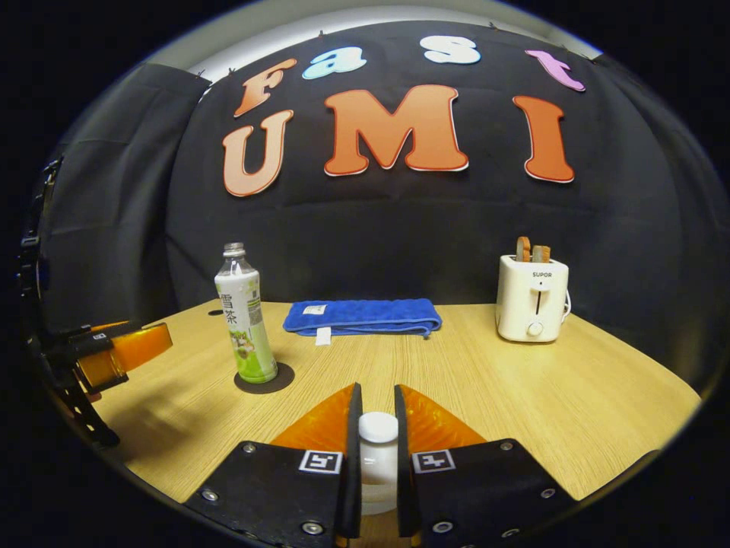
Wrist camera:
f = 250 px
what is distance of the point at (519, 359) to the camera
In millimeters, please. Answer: 351
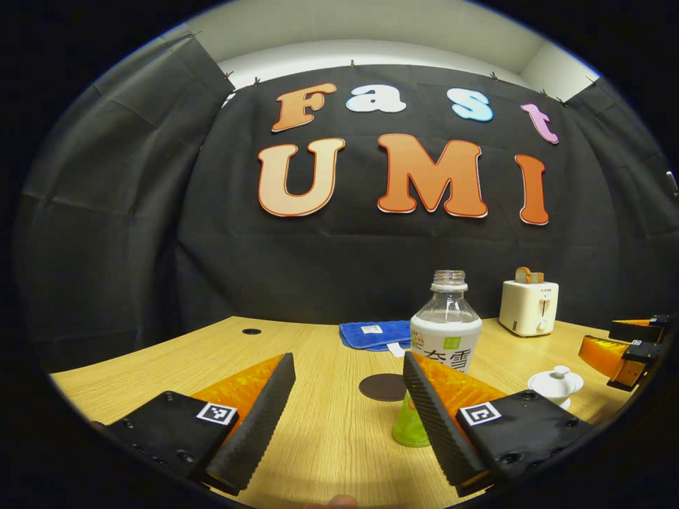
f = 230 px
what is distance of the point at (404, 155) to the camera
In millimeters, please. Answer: 747
